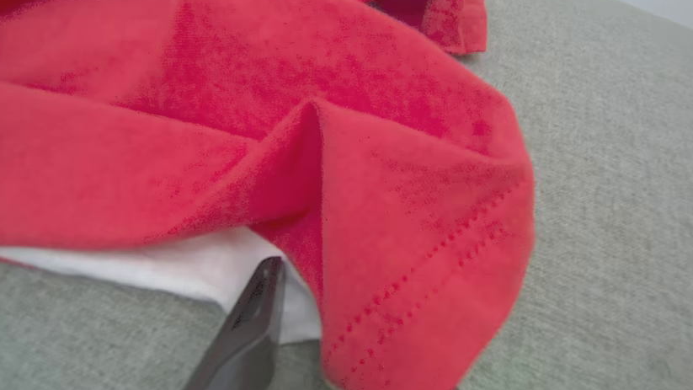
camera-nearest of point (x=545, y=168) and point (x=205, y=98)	Point (x=205, y=98).
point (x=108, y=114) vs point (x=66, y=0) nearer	Point (x=108, y=114).
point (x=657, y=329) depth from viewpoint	10.7 cm.
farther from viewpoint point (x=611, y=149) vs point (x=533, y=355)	Point (x=611, y=149).
